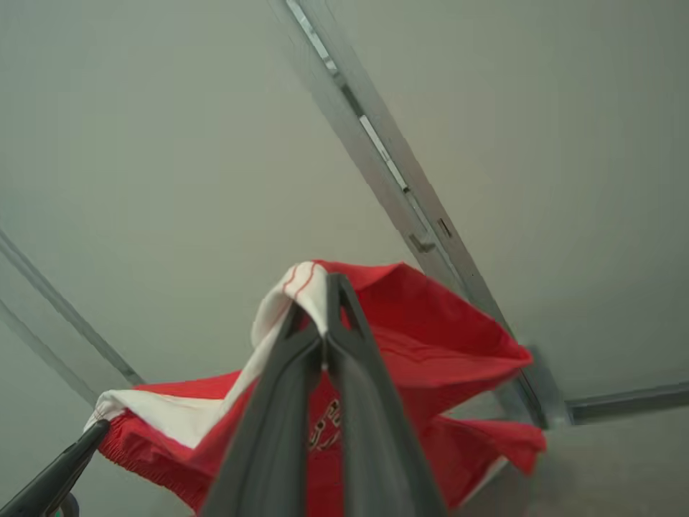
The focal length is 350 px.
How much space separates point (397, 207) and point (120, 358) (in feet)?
2.776

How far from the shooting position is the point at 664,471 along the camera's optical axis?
0.902ft

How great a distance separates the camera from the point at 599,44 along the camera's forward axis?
1.260ft

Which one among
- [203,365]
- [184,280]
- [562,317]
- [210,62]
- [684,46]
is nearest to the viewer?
[684,46]

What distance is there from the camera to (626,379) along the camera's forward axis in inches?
22.30

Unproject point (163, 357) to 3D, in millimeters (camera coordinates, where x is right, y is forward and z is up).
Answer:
(-447, 840, -247)

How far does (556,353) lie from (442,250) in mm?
249

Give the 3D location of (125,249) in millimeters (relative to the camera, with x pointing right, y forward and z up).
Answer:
(-470, 720, 19)

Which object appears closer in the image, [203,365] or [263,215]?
[263,215]

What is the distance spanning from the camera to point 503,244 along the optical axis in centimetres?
51.7

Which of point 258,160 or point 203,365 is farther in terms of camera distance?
point 203,365

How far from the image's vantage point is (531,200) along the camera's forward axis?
0.479m

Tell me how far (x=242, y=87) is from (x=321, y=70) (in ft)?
0.390

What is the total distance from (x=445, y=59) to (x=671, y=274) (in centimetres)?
39.5

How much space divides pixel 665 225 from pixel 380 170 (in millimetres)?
353

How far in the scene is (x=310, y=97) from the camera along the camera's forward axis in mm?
481

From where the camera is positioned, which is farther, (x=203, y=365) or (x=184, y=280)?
(x=203, y=365)

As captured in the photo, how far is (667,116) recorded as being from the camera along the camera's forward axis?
398 mm

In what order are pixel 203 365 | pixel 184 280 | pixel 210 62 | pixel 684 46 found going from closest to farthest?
pixel 684 46 → pixel 210 62 → pixel 184 280 → pixel 203 365

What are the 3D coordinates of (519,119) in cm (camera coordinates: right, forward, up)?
(20.8, 43.8, 16.6)

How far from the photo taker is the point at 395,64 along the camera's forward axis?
0.443 metres

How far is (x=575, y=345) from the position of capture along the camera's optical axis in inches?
22.19

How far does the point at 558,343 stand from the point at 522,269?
5.68 inches
